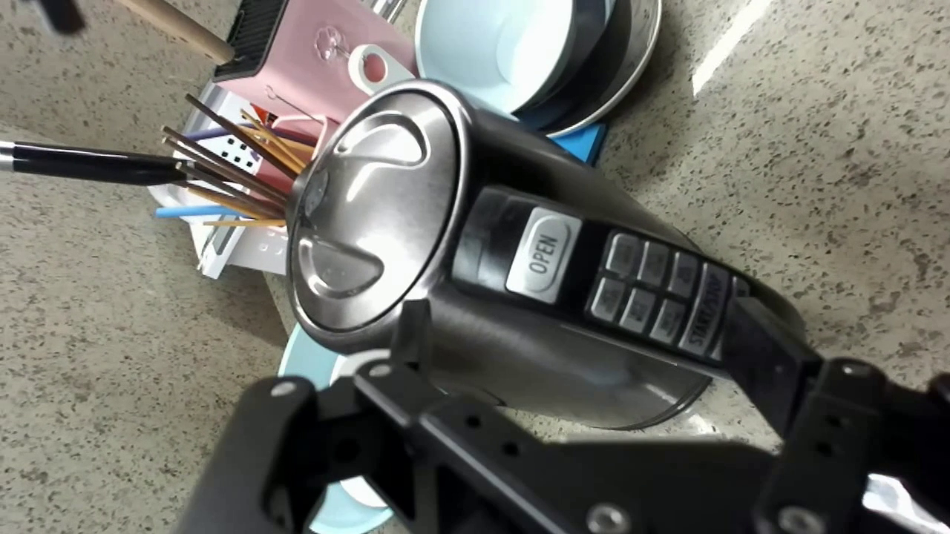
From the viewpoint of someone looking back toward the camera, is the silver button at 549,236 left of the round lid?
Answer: yes
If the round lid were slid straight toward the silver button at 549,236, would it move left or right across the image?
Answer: right
